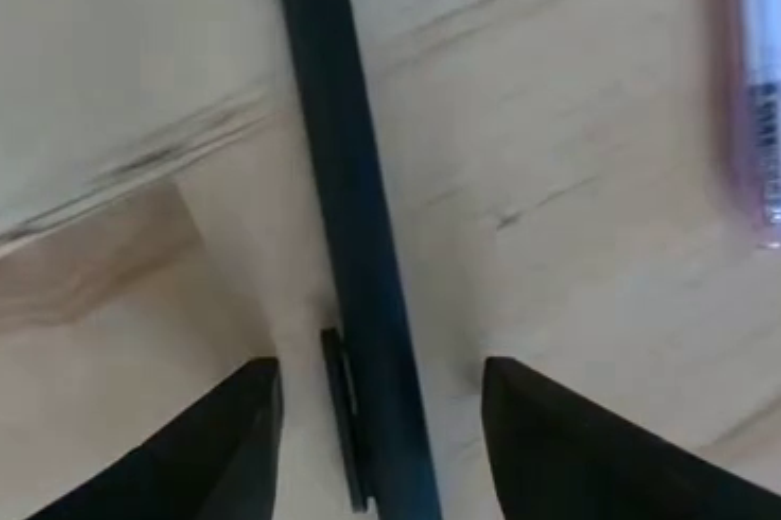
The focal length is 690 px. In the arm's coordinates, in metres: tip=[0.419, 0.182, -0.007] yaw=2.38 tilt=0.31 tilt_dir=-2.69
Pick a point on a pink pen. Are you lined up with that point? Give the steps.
Pink pen: pixel (769, 73)
Where the gripper would land: (390, 386)
Gap right in the image: about 0.057 m
Gap up in the image: about 0.049 m
Image right, in the arm's axes = (cos(yaw), sin(yaw)) = (cos(2.38), sin(2.38)) = (-0.724, 0.690)
Image up, in the arm's axes = (-sin(yaw), cos(yaw)) = (-0.690, -0.724)
Move = gap right * image right + gap up * image up = 0.057 * (-0.724, 0.690) + 0.049 * (-0.690, -0.724) = (-0.075, 0.004) m
Target = tip + move = (0.419, 0.182) + (-0.075, 0.004) = (0.344, 0.186) m
Length of the move = sqrt((-0.075)^2 + 0.004^2) = 0.075 m
Lined up (within 0.02 m)? 0.075 >= 0.02, so no
